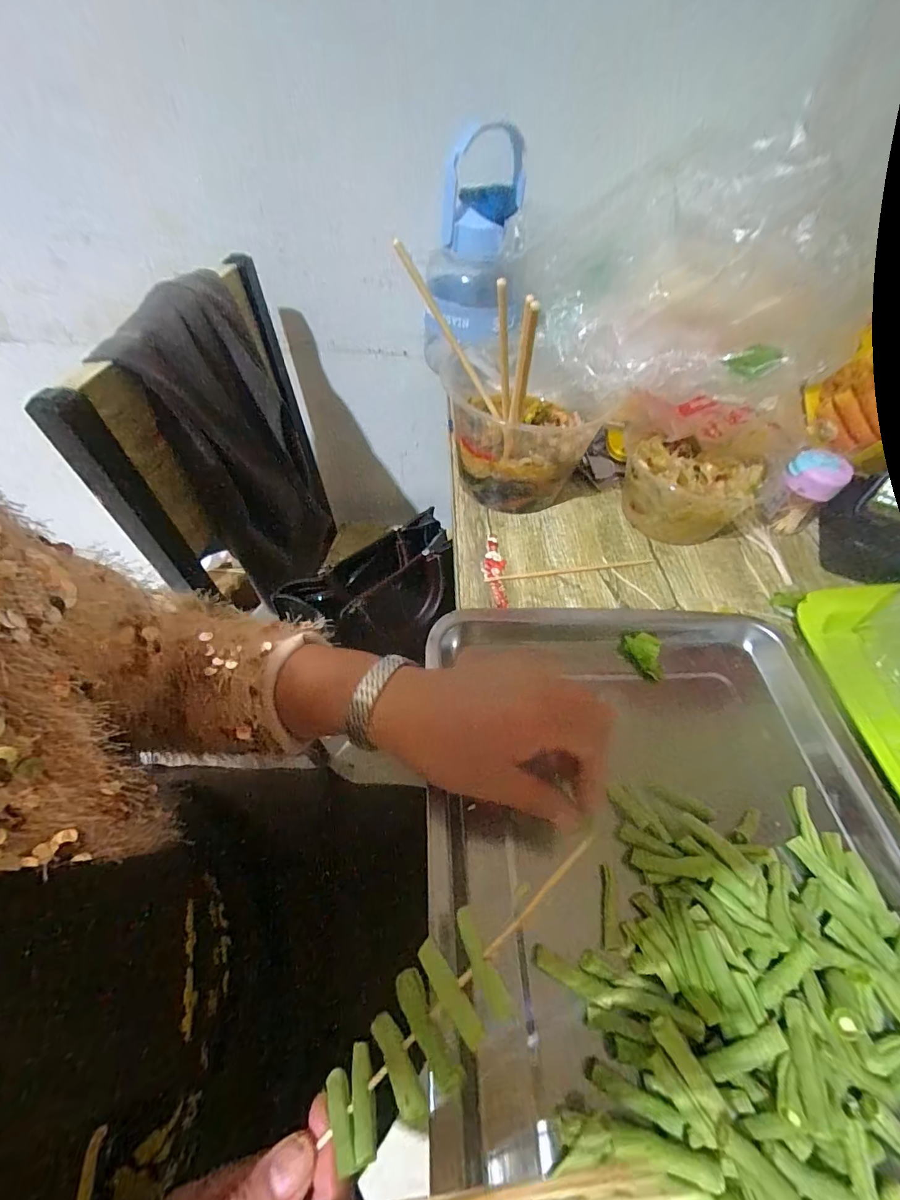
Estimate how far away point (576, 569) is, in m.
0.41
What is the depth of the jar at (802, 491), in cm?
42.9
